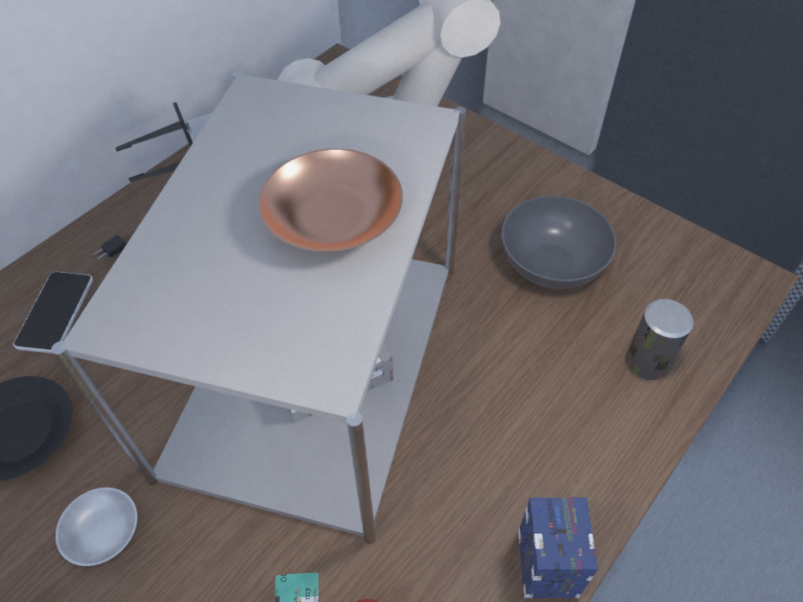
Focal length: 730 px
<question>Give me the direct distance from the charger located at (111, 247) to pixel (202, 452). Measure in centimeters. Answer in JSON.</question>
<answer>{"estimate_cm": 43.1}</answer>
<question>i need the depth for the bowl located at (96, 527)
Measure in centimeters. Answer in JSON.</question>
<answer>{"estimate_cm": 95.6}</answer>
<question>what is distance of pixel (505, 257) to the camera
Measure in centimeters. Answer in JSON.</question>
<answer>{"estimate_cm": 123.0}</answer>
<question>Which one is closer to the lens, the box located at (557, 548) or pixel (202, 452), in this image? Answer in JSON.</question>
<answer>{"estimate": "box located at (557, 548)"}</answer>
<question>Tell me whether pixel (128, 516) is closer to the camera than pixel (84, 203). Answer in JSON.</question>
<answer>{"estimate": true}</answer>
